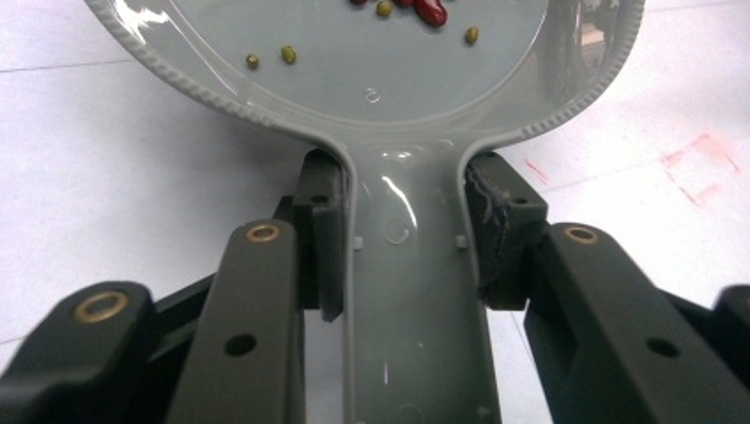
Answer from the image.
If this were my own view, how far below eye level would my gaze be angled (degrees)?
65°.
